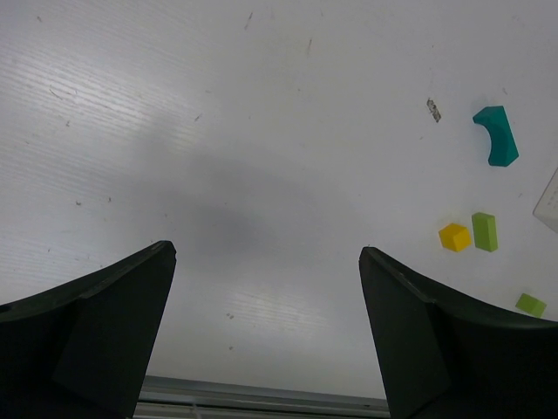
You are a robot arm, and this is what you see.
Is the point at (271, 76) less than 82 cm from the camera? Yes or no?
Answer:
yes
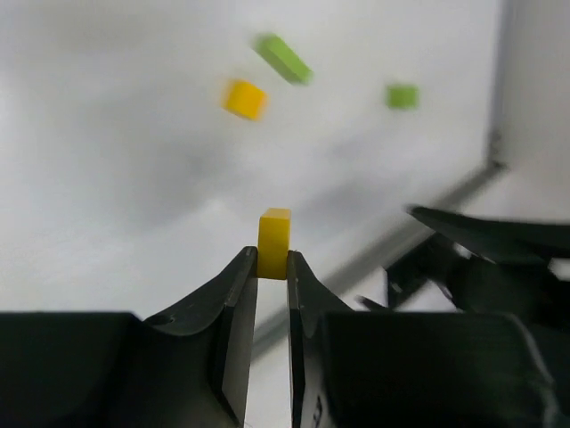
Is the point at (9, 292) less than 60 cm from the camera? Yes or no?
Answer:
yes
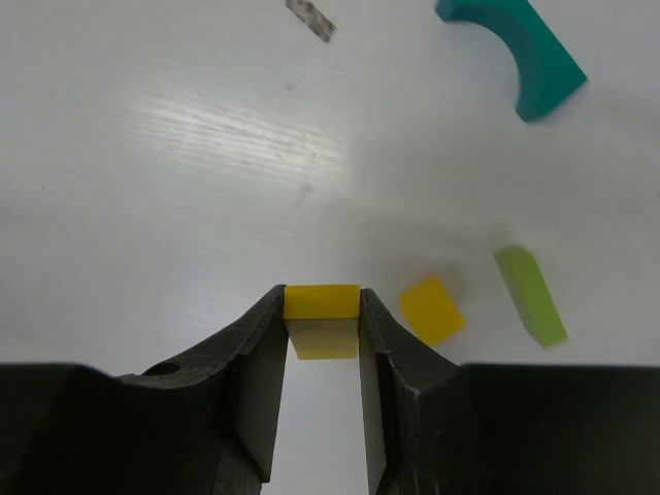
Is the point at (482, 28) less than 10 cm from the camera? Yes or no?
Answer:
no
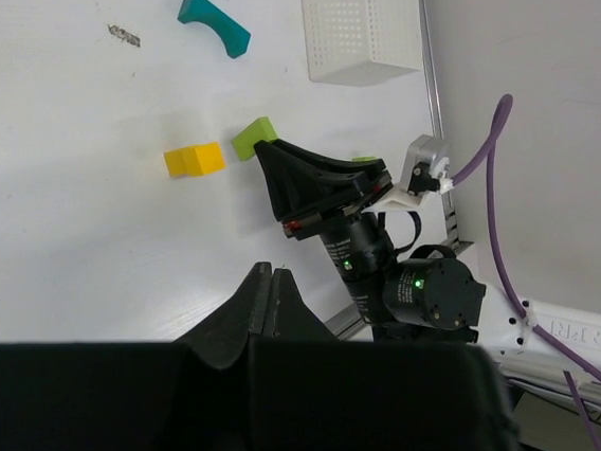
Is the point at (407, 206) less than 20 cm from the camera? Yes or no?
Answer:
no
